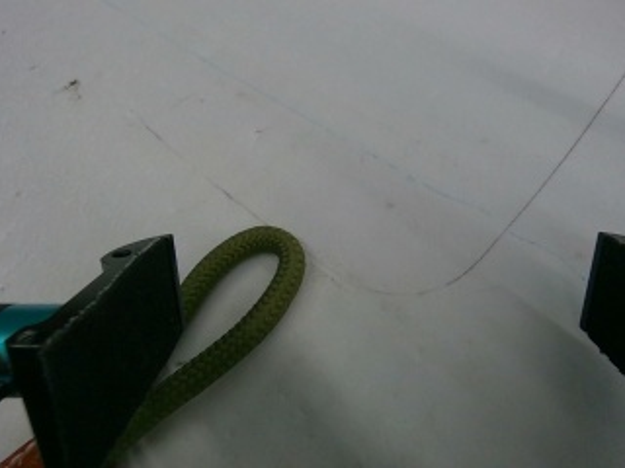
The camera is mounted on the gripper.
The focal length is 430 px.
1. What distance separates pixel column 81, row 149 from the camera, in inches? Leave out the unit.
6.1
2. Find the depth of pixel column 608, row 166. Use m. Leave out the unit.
0.109
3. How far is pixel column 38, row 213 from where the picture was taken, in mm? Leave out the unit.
144
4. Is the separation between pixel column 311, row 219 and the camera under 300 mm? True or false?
true
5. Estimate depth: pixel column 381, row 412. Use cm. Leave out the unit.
9.3
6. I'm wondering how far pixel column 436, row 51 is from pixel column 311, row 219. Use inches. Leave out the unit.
2.9
